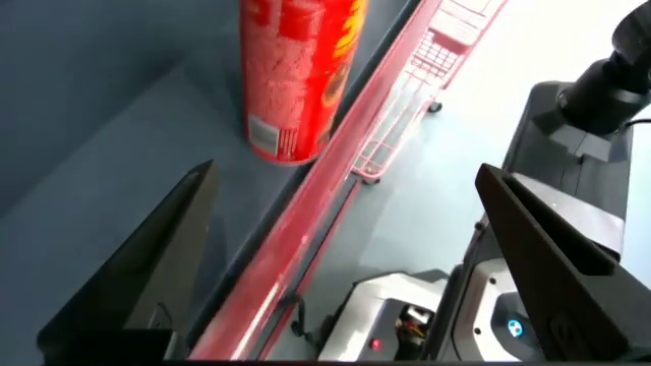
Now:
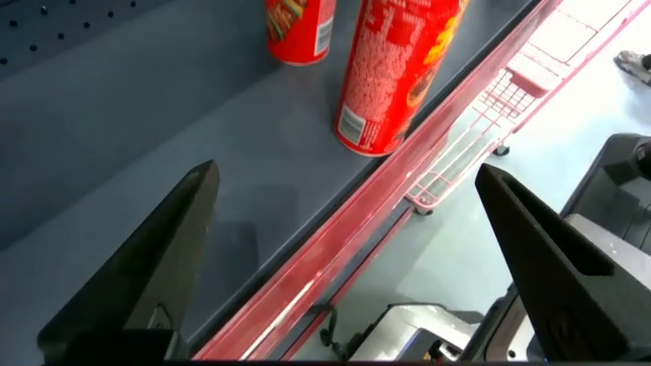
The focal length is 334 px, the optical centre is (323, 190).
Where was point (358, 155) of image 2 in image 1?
[280, 165]
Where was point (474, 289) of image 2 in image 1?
[432, 246]
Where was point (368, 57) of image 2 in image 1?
[263, 57]
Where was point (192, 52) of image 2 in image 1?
[47, 69]
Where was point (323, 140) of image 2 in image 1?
[238, 157]
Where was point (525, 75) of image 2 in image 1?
[446, 33]
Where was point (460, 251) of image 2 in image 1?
[412, 212]
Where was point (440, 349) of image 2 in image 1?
[409, 312]
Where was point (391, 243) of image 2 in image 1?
[345, 219]
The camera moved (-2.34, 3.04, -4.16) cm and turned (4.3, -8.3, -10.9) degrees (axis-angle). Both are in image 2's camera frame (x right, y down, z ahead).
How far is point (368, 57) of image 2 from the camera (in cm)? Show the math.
Match in image 1: (263, 57)
Lens distortion: small
Without the rotation = (263, 57) rotated by (-4.3, 8.3, 10.9) degrees = (335, 82)
Shift in x = 335 − 368 = -33 px
Pixels from centre = 335 − 323 = 12 px
Depth = (focal length × move right − pixels from centre × move ahead) / shift = (334 × (-2.34) − 12 × (-4.16)) / (-33) = (-781.56 − (-49.92)) / (-33) = -731.64 / (-33) = 22.2 cm
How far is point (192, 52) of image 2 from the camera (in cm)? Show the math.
Match in image 1: (47, 69)
Lens distortion: small
Without the rotation = (47, 69) rotated by (-4.3, 8.3, 10.9) degrees = (147, 67)
Shift in x = 147 − 192 = -45 px
Pixels from centre = 147 − 323 = -176 px
Depth = (focal length × move right − pixels from centre × move ahead) / shift = (334 × (-2.34) − (-176) × (-4.16)) / (-45) = (-781.56 − 732.16) / (-45) = -1513.72 / (-45) = 33.6 cm
